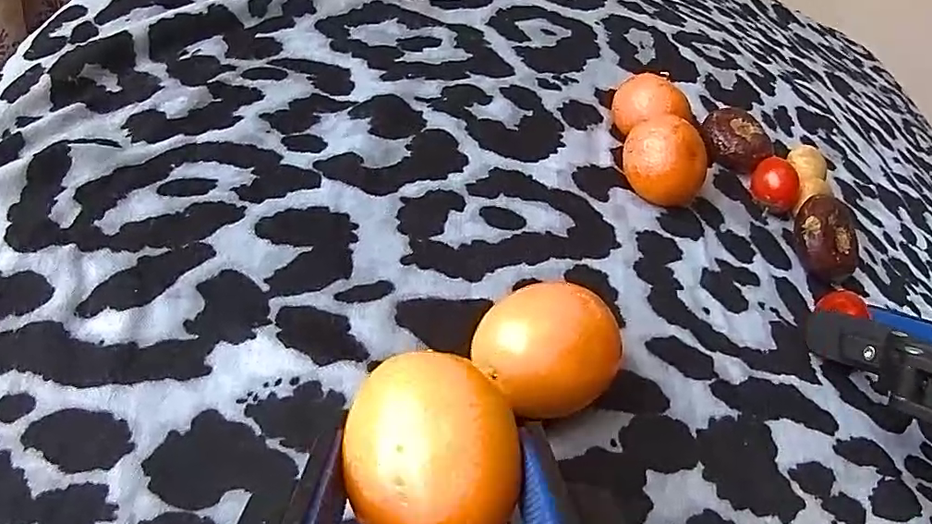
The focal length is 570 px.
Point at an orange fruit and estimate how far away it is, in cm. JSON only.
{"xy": [429, 449], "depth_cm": 10.3}
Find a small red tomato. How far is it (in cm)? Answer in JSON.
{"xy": [772, 182], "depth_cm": 24.1}
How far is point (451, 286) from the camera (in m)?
0.182
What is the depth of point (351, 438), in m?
0.111
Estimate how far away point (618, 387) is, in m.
0.169
